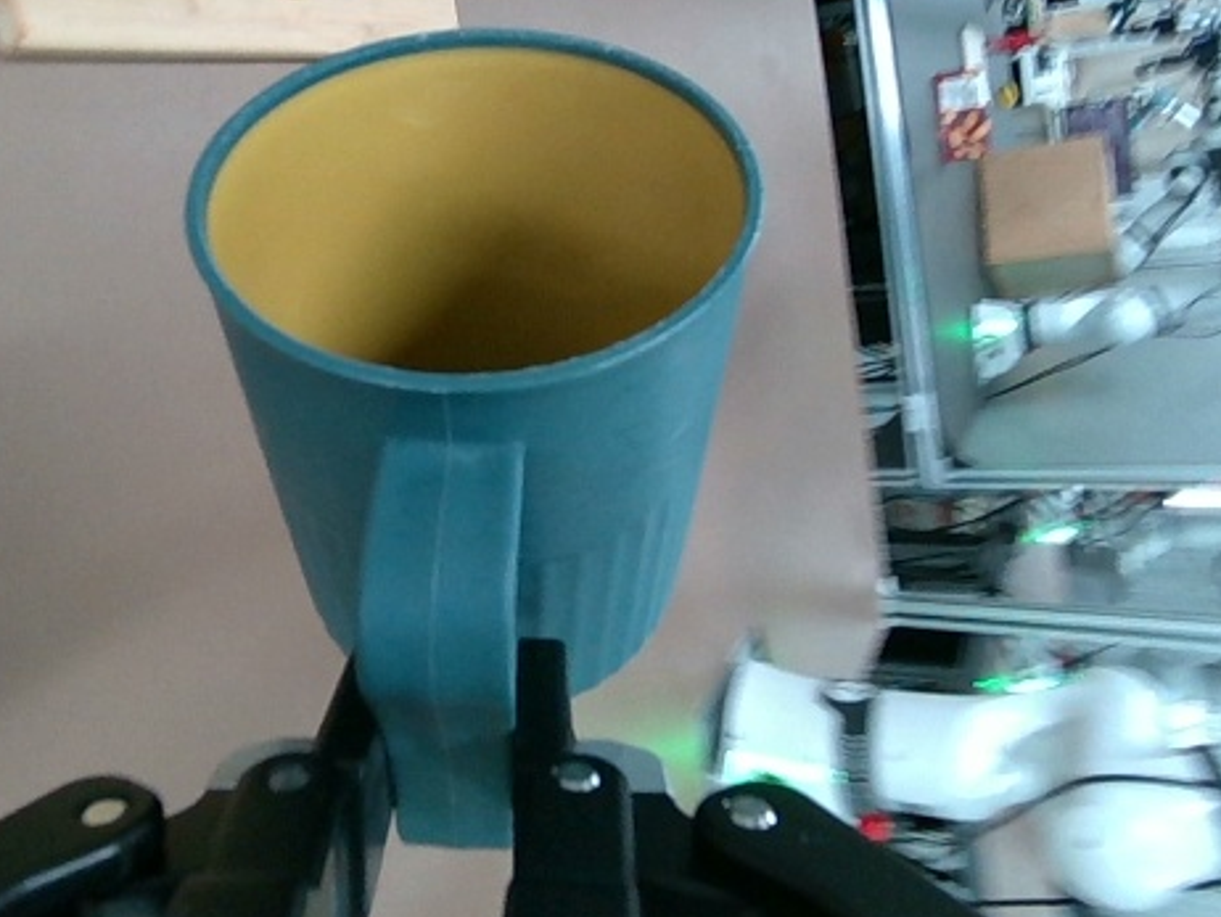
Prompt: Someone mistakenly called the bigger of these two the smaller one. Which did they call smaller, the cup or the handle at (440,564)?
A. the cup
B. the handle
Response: A.

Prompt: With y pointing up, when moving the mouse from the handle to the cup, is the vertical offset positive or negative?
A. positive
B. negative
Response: A.

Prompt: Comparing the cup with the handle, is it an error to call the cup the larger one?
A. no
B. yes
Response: A.

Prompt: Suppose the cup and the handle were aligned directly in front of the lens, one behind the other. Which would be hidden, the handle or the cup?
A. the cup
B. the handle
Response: A.

